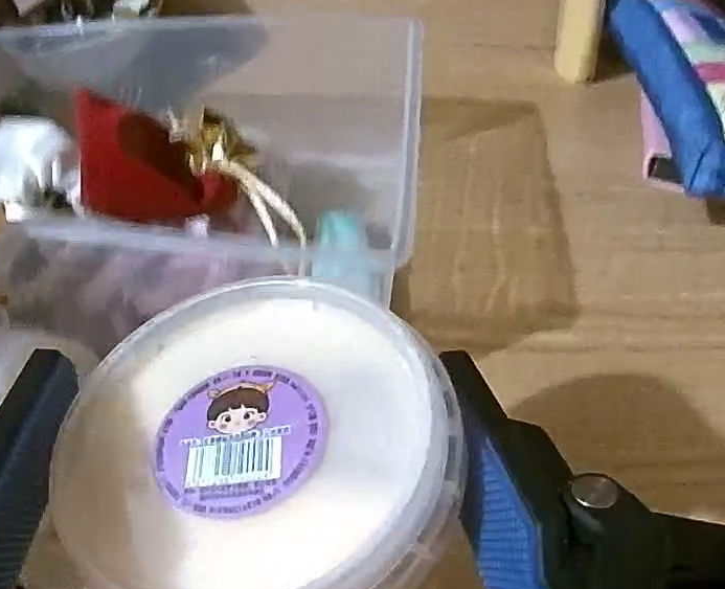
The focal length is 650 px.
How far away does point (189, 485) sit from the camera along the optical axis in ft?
0.314

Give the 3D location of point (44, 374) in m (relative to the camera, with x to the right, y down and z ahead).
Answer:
(-0.052, 0.015, 0.099)

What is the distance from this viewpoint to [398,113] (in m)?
0.315

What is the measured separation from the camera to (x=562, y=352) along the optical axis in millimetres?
242

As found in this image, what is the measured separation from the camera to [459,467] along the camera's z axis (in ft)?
0.324

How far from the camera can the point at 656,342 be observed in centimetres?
24.3

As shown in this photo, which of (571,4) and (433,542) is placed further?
(571,4)

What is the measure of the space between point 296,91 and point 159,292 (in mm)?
159

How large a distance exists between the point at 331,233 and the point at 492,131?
134 millimetres

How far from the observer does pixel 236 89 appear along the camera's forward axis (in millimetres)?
314

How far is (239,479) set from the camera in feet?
0.314

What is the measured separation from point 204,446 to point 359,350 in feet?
0.100

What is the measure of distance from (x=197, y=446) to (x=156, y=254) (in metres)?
0.095

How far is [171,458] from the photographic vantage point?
0.099m

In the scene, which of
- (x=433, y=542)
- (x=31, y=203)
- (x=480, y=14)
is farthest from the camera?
(x=480, y=14)

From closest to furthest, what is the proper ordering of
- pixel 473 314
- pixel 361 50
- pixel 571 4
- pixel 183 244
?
1. pixel 183 244
2. pixel 473 314
3. pixel 361 50
4. pixel 571 4

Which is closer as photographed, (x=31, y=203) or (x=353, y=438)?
(x=353, y=438)

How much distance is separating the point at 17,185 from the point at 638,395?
248 mm

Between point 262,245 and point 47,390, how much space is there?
0.090 m

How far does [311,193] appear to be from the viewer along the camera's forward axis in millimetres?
312

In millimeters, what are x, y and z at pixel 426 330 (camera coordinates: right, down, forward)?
(25, 14, 252)

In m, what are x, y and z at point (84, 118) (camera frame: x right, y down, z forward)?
(-0.104, -0.065, 0.221)
